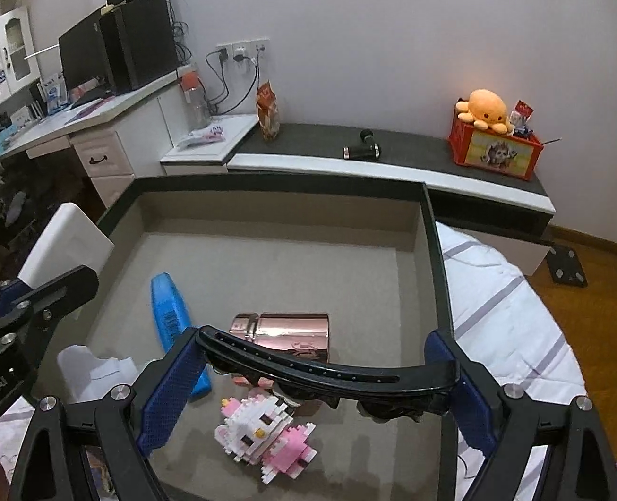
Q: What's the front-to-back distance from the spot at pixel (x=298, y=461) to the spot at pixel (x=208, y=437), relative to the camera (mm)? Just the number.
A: 23
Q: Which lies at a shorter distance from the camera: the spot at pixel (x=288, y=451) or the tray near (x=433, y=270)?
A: spot at pixel (x=288, y=451)
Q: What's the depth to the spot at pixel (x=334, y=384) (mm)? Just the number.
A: 84
